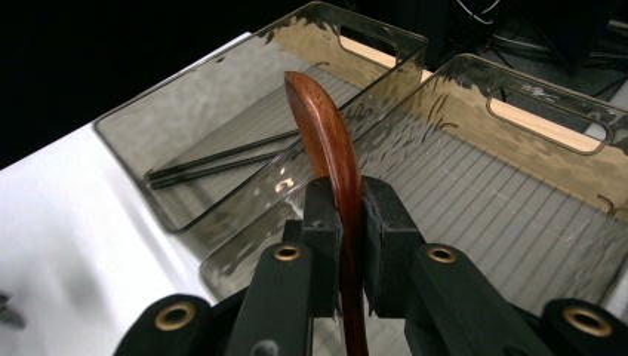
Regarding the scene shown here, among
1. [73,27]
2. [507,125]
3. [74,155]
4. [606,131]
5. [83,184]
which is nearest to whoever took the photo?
[606,131]

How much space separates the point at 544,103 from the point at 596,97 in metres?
1.308

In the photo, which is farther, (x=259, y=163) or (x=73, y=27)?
(x=73, y=27)

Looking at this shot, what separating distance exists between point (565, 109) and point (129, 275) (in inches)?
14.20

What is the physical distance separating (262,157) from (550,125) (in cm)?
24.4

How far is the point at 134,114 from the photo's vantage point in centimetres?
28.9

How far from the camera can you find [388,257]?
0.071m

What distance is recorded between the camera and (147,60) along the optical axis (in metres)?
0.643

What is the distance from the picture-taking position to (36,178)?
35.7 centimetres

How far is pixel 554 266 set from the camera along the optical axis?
222 mm

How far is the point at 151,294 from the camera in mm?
254

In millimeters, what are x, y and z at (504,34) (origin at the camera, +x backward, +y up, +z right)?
(-1386, 620, 827)

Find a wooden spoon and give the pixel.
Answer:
[331, 149]

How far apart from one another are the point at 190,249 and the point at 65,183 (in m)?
0.233

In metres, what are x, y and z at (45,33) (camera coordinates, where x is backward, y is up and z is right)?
(-0.521, 0.235, -0.437)

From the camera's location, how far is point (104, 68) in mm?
599

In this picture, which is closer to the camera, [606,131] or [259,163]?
[606,131]

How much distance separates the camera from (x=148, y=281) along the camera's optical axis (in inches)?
10.28
